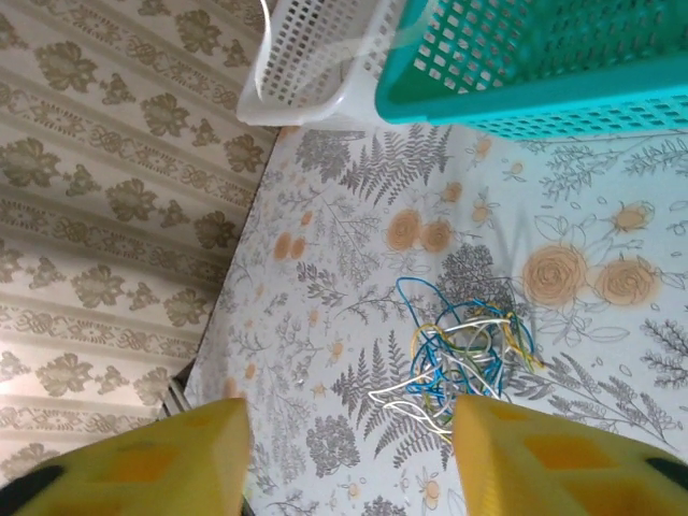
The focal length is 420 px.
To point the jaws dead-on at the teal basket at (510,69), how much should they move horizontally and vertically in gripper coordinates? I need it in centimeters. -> 12.7 centimeters to the right, then 6.8 centimeters up.
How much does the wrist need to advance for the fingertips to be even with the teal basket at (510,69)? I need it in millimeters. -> 284 millimeters.
